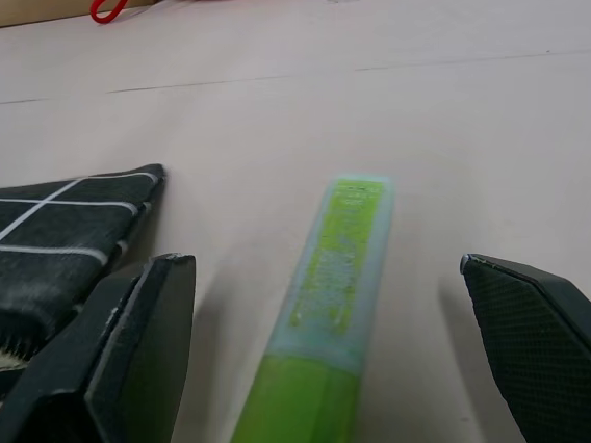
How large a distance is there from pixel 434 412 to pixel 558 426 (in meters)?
0.029

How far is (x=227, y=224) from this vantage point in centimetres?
14.3

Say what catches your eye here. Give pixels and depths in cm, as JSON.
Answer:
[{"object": "highlighter", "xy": [318, 340], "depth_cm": 9.2}]

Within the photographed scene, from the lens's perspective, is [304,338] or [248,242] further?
[248,242]

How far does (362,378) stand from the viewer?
9.5 centimetres

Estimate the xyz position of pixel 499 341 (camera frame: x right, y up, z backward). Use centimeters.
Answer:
(4.1, -2.4, -8.3)

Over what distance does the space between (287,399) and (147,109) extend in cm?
19.4

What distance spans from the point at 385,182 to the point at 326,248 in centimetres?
4.0

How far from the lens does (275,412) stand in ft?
0.267

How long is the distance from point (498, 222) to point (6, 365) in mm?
140

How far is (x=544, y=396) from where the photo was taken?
0.069 meters

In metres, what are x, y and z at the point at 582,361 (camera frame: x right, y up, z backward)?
(0.042, -0.020, -0.060)

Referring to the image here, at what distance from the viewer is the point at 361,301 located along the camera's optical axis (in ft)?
0.339

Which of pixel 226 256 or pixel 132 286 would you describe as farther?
pixel 226 256

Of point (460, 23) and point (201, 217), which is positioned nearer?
point (201, 217)

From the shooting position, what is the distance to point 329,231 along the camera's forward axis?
12.1cm

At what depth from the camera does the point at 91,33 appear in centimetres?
36.8

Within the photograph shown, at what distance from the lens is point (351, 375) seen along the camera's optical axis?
89 mm
